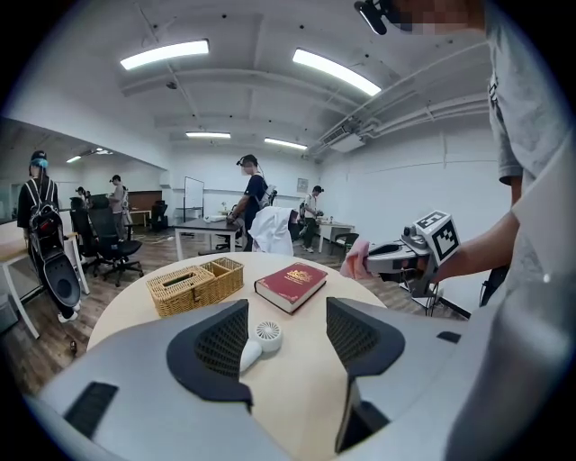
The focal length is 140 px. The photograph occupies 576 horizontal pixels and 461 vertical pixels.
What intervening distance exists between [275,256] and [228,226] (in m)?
1.10

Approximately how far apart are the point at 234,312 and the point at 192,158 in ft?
18.26

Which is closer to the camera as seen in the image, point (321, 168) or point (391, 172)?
point (391, 172)

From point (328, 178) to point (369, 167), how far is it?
6.116 feet

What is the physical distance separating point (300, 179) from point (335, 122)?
7.841 ft

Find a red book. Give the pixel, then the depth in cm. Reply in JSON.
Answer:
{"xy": [292, 283], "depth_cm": 49.2}

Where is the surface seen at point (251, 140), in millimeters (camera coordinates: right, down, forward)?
(-1177, -3100, 3906)

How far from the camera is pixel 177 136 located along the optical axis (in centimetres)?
314.1

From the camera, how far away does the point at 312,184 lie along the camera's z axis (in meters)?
5.13

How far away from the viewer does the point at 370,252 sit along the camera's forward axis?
0.836ft

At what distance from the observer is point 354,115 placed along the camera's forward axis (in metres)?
2.19

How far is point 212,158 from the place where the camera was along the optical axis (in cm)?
399.2

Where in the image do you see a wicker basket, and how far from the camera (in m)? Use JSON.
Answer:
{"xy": [194, 283], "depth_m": 0.324}

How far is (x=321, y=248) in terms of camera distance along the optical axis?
3583 millimetres

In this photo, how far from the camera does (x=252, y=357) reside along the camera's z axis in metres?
0.21

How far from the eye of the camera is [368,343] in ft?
0.17

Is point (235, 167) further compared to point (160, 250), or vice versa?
point (235, 167)

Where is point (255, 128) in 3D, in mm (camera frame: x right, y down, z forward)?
(-924, -3047, 3304)

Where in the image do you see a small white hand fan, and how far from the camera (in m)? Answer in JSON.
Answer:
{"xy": [260, 338], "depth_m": 0.253}

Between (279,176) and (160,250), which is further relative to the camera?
(279,176)
